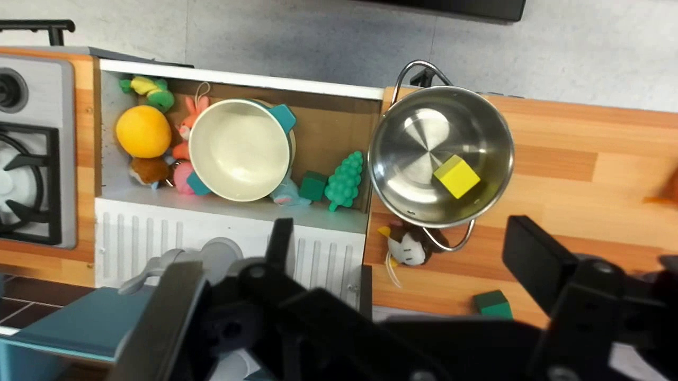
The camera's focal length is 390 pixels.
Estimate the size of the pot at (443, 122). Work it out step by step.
Actual span ≈ 13.5 cm
Edge pixels: (393, 212), (479, 95)
Span in pixels = √((479 − 393)² + (212 − 95)²) = 145 px
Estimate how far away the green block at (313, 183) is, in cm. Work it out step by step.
Actual span ≈ 3.7 cm
Edge pixels: (308, 199), (317, 172)
Span in pixels = √((317 − 308)² + (199 − 172)²) = 28 px
Distance = focal length × actual span ÷ span in pixels = 390 × 3.7 ÷ 28 = 51.5 cm
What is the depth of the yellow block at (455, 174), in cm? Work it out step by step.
Actual span ≈ 3.7 cm
Edge pixels: (445, 162), (469, 190)
Span in pixels = √((469 − 445)² + (190 − 162)²) = 37 px
Distance = focal length × actual span ÷ span in pixels = 390 × 3.7 ÷ 37 = 39.0 cm
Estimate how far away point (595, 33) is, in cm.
93.6
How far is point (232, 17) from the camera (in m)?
0.999
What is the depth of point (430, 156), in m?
0.418
